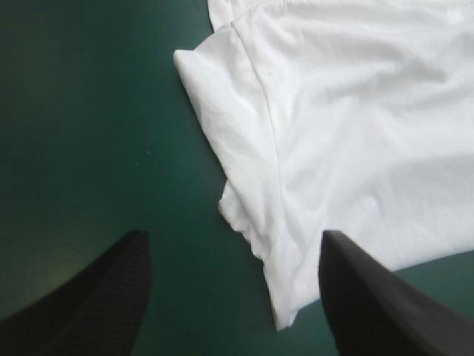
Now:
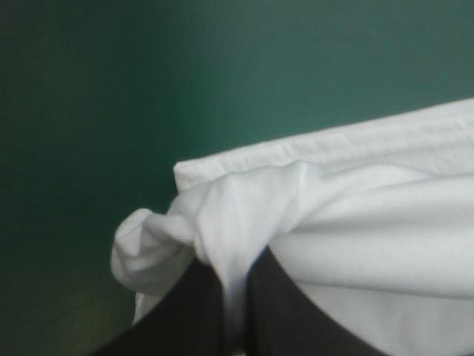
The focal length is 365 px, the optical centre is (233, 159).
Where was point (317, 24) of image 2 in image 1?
out of view
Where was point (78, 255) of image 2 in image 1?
[130, 21]
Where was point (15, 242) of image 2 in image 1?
[82, 14]
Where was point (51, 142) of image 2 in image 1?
out of view
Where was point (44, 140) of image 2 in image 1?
out of view
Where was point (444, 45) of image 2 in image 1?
out of view
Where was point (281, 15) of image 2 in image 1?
out of view
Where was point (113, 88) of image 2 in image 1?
out of view
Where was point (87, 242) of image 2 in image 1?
[136, 12]
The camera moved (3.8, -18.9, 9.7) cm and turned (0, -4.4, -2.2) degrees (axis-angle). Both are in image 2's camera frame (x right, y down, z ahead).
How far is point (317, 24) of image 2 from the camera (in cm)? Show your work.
Same point in image 1: out of view, so can't triangulate
Depth ≈ 25.7 cm
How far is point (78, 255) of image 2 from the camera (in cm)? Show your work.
Same point in image 1: (130, 21)
Lens distortion: small
With the camera's turn undone = (130, 21) rotated by (0, 4.4, 2.2) degrees = (165, 20)
Disparity in y = 20 - 255 = -235 px
Pixels from centre = 20 - 159 = -139 px
Depth = (focal length × move down - pixels from centre × move ahead) / disparity = (365 × (-18.9) - (-139) × 9.7) / (-235) = (-6898.5 - (-1348.3)) / (-235) = -5550.2 / (-235) = 23.6 cm
